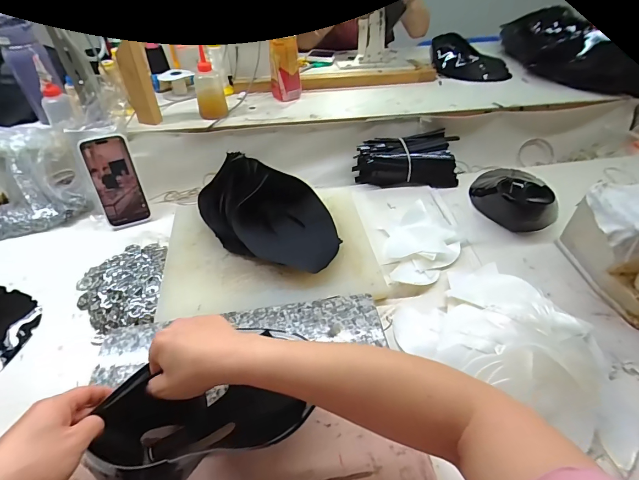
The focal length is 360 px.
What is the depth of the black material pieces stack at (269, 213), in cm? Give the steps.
Edges: (201, 189), (338, 250)
Actual size across the line of sight ≈ 25.9 cm
Size in pixels = sqrt((338 - 201)^2 + (250 - 189)^2) = 150 px
Depth = focal length * actual size / size in pixels = 360 * 25.9 / 150 = 62.2 cm
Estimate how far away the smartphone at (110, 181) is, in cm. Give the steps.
Edges: (100, 136), (131, 225)
Actual size across the line of sight ≈ 17.6 cm
Size in pixels = sqrt((131 - 100)^2 + (225 - 136)^2) = 94 px
Depth = focal length * actual size / size in pixels = 360 * 17.6 / 94 = 67.4 cm
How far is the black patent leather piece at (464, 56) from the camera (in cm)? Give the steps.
Edges: (433, 37), (507, 80)
Actual size across the line of sight ≈ 23.2 cm
Size in pixels = sqrt((507 - 433)^2 + (80 - 37)^2) = 86 px
Depth = focal length * actual size / size in pixels = 360 * 23.2 / 86 = 97.1 cm
